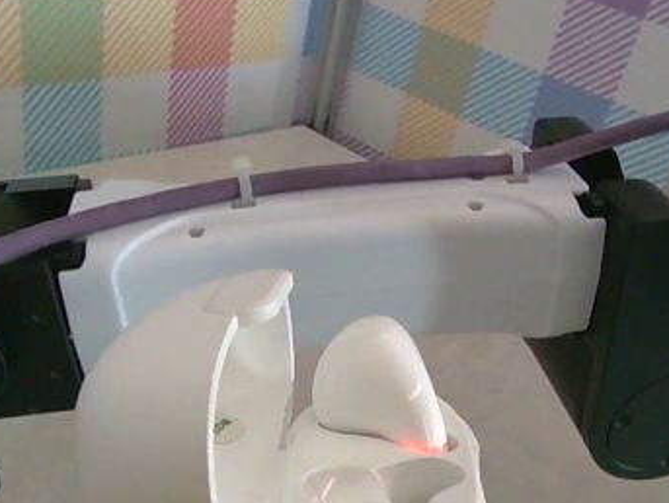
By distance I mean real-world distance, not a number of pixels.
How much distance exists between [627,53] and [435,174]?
629 mm

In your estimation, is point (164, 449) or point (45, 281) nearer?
point (164, 449)

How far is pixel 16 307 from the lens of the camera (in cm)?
23.5

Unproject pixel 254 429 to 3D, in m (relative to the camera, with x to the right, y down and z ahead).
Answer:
(-0.009, 0.021, 0.088)

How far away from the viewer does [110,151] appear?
85.8 cm

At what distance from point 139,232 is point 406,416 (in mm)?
187

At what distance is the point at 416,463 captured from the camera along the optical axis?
0.073 metres

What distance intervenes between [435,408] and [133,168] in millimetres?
783

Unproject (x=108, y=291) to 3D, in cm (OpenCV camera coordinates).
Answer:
(-6.9, 1.3, 23.8)

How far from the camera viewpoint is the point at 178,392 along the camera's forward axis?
6.6 centimetres

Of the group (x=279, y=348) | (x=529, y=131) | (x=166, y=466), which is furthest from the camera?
(x=529, y=131)

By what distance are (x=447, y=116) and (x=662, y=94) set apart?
270 mm

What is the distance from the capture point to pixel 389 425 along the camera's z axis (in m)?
0.078

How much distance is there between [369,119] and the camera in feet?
3.479

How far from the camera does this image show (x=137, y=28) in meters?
0.821

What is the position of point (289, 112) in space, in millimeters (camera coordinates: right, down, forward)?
(-60, -189, 1064)

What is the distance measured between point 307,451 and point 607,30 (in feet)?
2.756

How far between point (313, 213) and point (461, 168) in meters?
0.059

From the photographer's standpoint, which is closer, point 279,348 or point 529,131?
point 279,348

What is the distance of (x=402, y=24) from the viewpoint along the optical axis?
3.241 ft

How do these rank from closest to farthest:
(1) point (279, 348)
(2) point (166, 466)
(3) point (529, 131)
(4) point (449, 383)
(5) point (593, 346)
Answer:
(2) point (166, 466)
(1) point (279, 348)
(5) point (593, 346)
(4) point (449, 383)
(3) point (529, 131)

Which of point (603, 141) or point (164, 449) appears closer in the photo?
point (164, 449)

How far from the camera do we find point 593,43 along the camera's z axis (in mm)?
832
